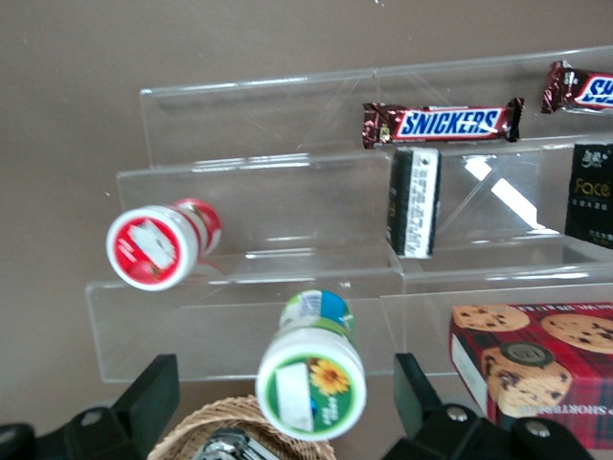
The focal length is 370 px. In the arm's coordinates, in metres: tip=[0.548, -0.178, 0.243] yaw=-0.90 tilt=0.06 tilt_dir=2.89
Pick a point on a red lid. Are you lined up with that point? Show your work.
Red lid: pixel (153, 245)
Where the gripper would land: (305, 280)
Offset right in the image ≈ -0.095 m
Offset up in the image ≈ 0.031 m
Image right, in the arm's axes = (cos(yaw), sin(yaw)) = (cos(-0.90), sin(-0.90)) = (0.622, -0.783)
Image up, in the arm's axes = (-sin(yaw), cos(yaw)) = (0.783, 0.622)
Move = offset right × image right + offset up × image up = -0.095 × (0.622, -0.783) + 0.031 × (0.783, 0.622) = (-0.035, 0.094) m
New position = tip + move = (0.548, -0.178) + (-0.035, 0.094) = (0.513, -0.084) m
Length of the move = √((-0.035)² + 0.094²) = 0.100 m
Lined up (within 0.02 m)? 0.100 ≥ 0.02, so no
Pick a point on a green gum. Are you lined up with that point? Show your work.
Green gum: pixel (311, 383)
Where the gripper would land: (305, 280)
Offset right in the image ≈ 0.009 m
Offset up in the image ≈ -0.026 m
Image right, in the arm's axes = (cos(yaw), sin(yaw)) = (cos(-0.90), sin(-0.90)) = (0.622, -0.783)
Image up, in the arm's axes = (-sin(yaw), cos(yaw)) = (0.783, 0.622)
Move = offset right × image right + offset up × image up = 0.009 × (0.622, -0.783) + (-0.026) × (0.783, 0.622) = (-0.015, -0.023) m
New position = tip + move = (0.548, -0.178) + (-0.015, -0.023) = (0.533, -0.201) m
Length of the move = √((-0.015)² + (-0.023)²) = 0.027 m
Lined up (within 0.02 m)? 0.027 ≥ 0.02, so no
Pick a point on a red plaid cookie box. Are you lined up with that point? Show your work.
Red plaid cookie box: pixel (536, 359)
Where the gripper would land: (305, 280)
Offset right in the image ≈ 0.123 m
Offset up in the image ≈ -0.021 m
Image right, in the arm's axes = (cos(yaw), sin(yaw)) = (cos(-0.90), sin(-0.90)) = (0.622, -0.783)
Image up, in the arm's axes = (-sin(yaw), cos(yaw)) = (0.783, 0.622)
Move = offset right × image right + offset up × image up = 0.123 × (0.622, -0.783) + (-0.021) × (0.783, 0.622) = (0.060, -0.109) m
New position = tip + move = (0.548, -0.178) + (0.060, -0.109) = (0.608, -0.287) m
Length of the move = √(0.060² + (-0.109)²) = 0.124 m
Lined up (within 0.02 m)? 0.124 ≥ 0.02, so no
